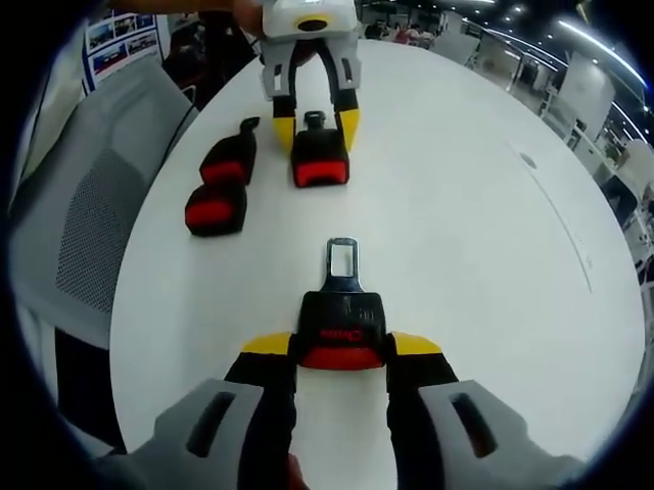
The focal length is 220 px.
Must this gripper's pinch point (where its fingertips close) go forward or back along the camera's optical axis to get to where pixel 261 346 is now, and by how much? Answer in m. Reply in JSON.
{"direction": "back", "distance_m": 0.037}

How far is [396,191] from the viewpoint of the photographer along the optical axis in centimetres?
20.9

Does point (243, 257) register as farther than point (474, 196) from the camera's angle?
No

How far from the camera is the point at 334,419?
10.5 cm

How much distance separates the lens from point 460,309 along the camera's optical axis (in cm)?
14.6

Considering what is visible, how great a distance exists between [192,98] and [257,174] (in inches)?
59.67

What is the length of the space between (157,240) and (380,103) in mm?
379

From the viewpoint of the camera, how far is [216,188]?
163mm

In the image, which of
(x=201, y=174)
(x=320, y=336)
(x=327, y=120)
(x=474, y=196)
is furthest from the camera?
(x=327, y=120)

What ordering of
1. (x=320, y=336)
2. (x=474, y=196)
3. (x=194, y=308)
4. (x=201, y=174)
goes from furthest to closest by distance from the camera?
(x=474, y=196) → (x=201, y=174) → (x=194, y=308) → (x=320, y=336)

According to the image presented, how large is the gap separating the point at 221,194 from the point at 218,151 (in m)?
0.066

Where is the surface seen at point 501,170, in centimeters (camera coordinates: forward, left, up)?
(24.7, -26.2, 11.3)

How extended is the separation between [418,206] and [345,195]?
7.3 centimetres

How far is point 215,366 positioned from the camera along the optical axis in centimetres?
11.8

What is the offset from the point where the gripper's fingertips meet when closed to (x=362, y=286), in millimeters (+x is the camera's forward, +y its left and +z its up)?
(30, -18, 30)

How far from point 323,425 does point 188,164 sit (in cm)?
32.3

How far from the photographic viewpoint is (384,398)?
11.3 cm

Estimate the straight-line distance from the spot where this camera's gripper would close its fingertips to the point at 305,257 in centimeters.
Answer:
7.0

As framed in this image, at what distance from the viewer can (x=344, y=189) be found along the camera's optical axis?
0.680 ft

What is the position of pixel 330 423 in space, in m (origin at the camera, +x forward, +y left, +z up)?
(0.103, 0.001, -0.116)

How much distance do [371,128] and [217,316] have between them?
285mm

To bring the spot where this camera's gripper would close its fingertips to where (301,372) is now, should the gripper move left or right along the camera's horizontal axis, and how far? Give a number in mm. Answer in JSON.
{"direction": "left", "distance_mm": 24}

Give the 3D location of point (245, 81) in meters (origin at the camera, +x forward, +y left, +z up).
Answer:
(0.425, 0.234, 0.437)

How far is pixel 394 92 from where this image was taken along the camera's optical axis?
338 mm

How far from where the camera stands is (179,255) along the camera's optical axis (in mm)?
163

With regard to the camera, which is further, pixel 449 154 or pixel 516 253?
pixel 449 154

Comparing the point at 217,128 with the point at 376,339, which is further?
the point at 217,128
